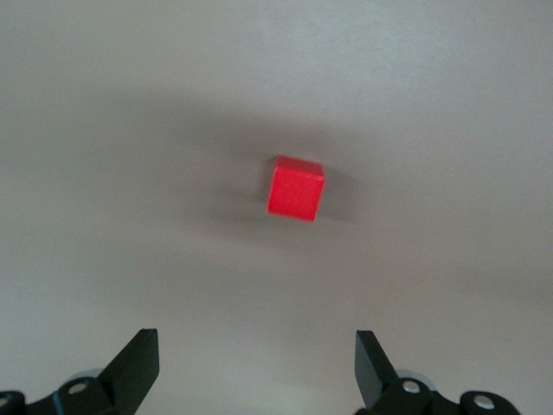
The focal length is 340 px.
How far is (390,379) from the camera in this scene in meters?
0.112

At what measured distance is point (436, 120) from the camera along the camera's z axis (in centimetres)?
33.6

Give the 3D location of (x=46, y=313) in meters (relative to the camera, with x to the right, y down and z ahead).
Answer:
(-0.318, 0.139, 0.453)

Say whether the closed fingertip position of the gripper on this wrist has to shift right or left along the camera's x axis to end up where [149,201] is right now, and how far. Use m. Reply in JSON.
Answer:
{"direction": "left", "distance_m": 0.138}

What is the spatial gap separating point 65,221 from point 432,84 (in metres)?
0.434

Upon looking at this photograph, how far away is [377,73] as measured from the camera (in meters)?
0.322

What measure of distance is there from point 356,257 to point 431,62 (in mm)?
219

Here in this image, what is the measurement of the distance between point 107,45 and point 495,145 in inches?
15.83

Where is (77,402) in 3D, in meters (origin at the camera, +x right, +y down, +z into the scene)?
(-0.059, 0.056, 0.098)

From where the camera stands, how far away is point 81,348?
475 millimetres

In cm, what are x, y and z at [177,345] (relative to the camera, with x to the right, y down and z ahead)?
(-14.2, 18.7, 46.4)

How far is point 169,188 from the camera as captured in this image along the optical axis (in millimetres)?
376

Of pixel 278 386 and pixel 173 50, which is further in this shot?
pixel 278 386

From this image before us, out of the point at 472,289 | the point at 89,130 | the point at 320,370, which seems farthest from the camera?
the point at 320,370

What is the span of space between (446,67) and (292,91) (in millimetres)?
148

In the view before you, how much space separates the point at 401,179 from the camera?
36.1 centimetres

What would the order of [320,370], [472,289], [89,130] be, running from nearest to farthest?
[89,130], [472,289], [320,370]

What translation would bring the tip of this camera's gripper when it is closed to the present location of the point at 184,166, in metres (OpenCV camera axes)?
(-0.093, -0.111, 0.202)

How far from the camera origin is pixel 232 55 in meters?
0.322

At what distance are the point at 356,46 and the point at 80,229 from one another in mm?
370

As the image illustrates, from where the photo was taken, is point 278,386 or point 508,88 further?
point 278,386

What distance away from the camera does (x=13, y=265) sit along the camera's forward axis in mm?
425

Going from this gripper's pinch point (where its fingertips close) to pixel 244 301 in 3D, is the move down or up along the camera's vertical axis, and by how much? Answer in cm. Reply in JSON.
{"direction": "down", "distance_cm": 5.3}

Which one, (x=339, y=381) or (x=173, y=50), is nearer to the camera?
(x=173, y=50)

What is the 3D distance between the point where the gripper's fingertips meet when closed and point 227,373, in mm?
363

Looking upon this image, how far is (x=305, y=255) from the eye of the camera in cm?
40.1

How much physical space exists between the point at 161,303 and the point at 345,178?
0.936ft
